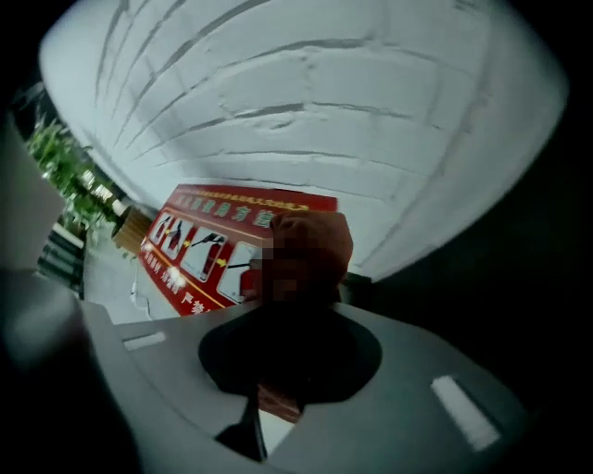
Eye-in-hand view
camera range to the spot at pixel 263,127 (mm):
155
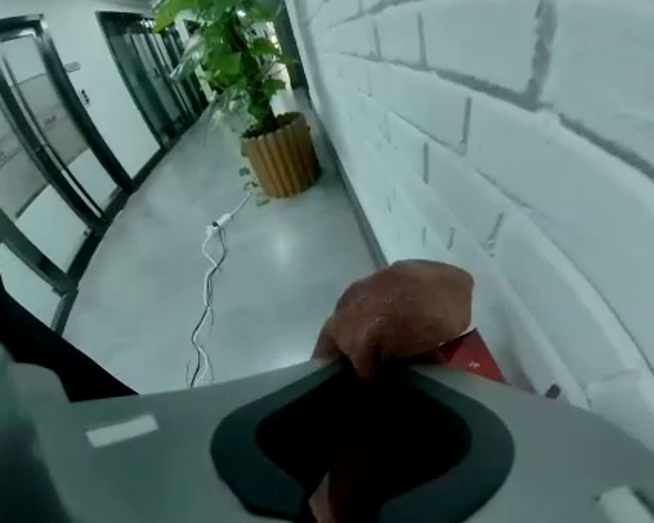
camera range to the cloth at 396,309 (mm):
94
